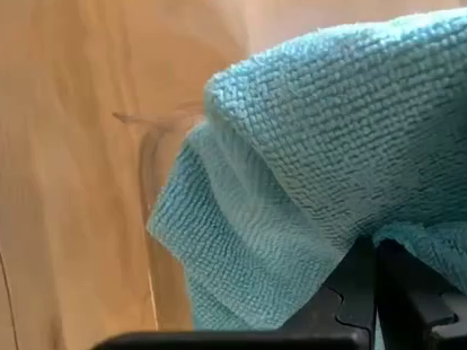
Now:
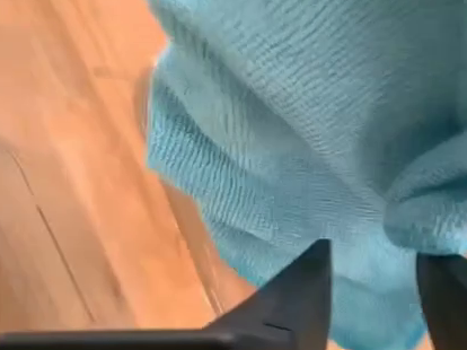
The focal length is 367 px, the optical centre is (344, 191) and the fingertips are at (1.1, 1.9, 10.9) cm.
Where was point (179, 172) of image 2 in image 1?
[181, 240]
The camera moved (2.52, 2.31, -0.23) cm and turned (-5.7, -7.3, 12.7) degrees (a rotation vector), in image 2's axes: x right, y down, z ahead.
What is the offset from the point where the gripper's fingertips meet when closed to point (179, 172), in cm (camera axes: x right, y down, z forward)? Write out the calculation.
Match in image 1: (181, 240)
Lens distortion: small
Corrected for the turn = (181, 240) rotated by (5.7, 7.3, -12.7) degrees = (245, 230)
Shift in x = 245 - 179 = 66 px
Pixels from centre = 245 - 344 = -99 px
Depth = (focal length * move right - pixels from centre * move ahead) / shift = (367 * 2.52 - (-99) * (-0.23)) / 66 = (924.84 - 22.77) / 66 = 902.07 / 66 = 13.7 cm
Right of the camera = (x - centre x) * depth / focal length = (179 - 344) * 13.7 / 367 = -6.2 cm
Down from the camera = (y - centre y) * depth / focal length = (172 - 191) * 13.7 / 367 = -0.7 cm
From the fingertips = (right, down, depth) - fingertips = (-6.2, -0.7, 13.7) - (1.1, 1.9, 10.9) = (-7.3, -2.6, 2.8) cm
Between the fingers? no
